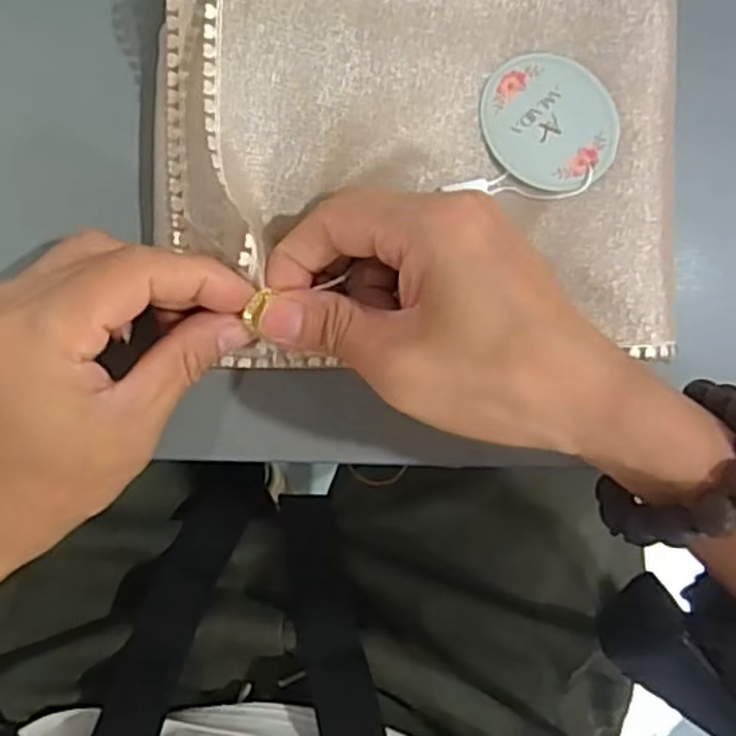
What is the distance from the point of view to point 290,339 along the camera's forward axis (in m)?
0.282

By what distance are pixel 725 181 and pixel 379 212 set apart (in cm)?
34.8

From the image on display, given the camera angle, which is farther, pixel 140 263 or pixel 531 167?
pixel 531 167

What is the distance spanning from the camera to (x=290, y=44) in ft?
0.942

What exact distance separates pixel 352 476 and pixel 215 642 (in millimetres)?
126

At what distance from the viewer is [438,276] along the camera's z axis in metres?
0.249

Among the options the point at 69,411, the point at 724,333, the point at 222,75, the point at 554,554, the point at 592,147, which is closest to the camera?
the point at 69,411

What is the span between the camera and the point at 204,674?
421 mm

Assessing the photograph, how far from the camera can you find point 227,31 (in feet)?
0.910

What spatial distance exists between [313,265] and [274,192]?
0.118ft

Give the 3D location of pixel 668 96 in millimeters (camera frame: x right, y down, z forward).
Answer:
(124, -114, 322)

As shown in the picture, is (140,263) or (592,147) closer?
(140,263)

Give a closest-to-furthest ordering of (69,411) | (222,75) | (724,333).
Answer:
(69,411) < (222,75) < (724,333)

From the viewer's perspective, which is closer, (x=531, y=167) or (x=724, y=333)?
(x=531, y=167)

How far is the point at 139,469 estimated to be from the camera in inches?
10.63

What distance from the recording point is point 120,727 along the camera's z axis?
1.238ft

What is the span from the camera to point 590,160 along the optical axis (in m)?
0.310

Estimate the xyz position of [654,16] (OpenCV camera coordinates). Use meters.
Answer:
(0.118, -0.146, 0.317)

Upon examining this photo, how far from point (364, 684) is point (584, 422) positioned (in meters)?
0.205

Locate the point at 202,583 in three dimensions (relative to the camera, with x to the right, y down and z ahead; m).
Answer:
(-0.090, 0.115, 0.422)

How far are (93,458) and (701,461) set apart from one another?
197 mm

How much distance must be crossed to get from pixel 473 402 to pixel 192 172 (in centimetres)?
14.0

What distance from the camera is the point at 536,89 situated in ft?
1.014
